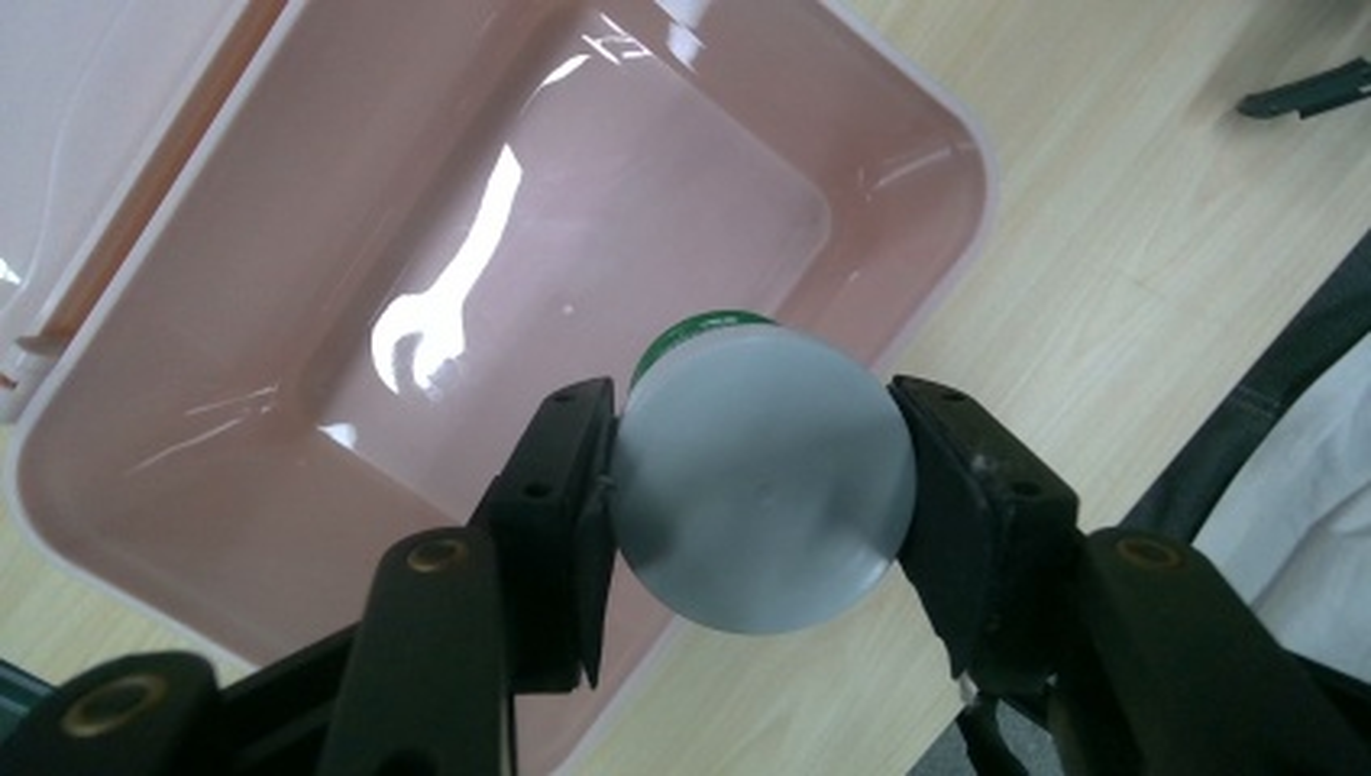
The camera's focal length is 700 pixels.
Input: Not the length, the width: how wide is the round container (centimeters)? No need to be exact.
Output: 4
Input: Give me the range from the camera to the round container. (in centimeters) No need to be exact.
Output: 9
